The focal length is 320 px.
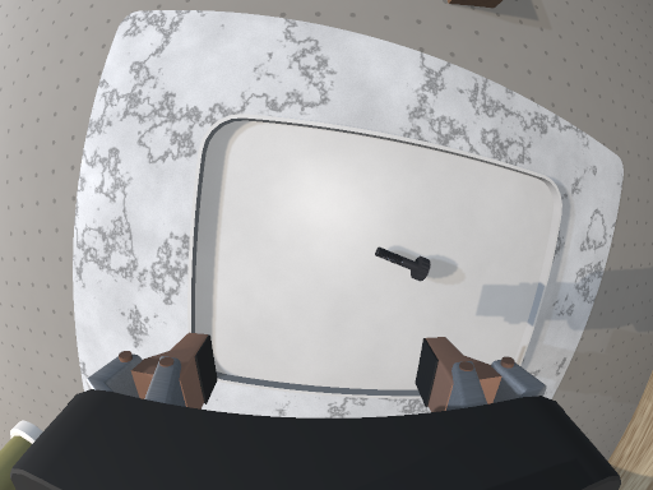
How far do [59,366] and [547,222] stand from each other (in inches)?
16.65

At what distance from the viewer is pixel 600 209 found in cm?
19.7

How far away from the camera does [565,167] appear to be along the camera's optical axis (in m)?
0.189

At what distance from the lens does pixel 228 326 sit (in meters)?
0.192

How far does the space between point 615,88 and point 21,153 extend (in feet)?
1.717

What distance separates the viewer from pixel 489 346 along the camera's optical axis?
0.207 metres

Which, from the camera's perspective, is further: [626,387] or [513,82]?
[626,387]

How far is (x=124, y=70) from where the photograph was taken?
16.0cm

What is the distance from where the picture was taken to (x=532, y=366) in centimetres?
21.8

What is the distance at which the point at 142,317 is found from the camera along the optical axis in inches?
7.52

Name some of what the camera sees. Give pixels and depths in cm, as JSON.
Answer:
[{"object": "bolt", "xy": [416, 266], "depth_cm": 18.1}, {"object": "tray", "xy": [323, 272], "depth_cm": 18.9}]

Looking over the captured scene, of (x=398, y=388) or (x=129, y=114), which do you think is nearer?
(x=129, y=114)

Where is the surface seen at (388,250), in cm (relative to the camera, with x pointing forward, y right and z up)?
(18.9, 3.7, -0.3)

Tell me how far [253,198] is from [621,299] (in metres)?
0.354

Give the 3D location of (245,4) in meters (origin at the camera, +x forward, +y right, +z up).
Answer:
(0.159, -0.053, 0.157)

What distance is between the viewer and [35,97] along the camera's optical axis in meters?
0.156

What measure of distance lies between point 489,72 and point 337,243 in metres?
0.159
